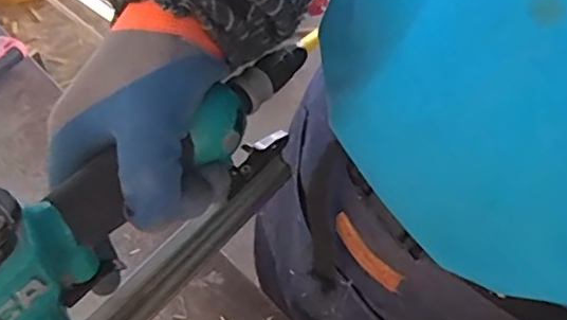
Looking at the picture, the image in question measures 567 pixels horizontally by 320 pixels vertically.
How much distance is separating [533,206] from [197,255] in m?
0.211

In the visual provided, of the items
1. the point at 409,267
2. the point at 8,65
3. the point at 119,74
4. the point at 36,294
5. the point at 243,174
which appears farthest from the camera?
the point at 8,65

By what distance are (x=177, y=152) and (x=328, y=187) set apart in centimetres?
13.4

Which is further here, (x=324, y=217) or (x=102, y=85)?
(x=324, y=217)

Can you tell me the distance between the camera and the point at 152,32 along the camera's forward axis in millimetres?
306

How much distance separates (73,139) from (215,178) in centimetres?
7.9

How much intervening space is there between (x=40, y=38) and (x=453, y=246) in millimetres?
1786

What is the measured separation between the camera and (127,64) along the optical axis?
30.2cm

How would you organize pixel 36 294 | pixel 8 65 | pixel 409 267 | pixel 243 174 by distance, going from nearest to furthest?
1. pixel 36 294
2. pixel 409 267
3. pixel 243 174
4. pixel 8 65

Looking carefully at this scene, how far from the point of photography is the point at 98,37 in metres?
1.850

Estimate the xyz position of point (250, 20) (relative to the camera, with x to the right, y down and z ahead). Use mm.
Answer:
(-19, -79, 345)

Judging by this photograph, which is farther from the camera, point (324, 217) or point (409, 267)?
point (324, 217)

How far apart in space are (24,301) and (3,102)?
1.549ft

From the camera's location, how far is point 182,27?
31.3 cm

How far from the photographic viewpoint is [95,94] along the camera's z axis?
307 mm

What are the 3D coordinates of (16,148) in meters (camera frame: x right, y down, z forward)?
(-0.274, -0.011, 0.638)

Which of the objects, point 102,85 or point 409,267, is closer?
point 102,85

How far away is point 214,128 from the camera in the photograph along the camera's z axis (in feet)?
1.134

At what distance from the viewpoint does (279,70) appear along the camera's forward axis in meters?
0.391

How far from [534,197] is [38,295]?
0.226 m

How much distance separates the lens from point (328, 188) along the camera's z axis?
404 mm

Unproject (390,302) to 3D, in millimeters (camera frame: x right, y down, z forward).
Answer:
(74, 98, 412)

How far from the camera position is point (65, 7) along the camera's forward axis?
191.0cm
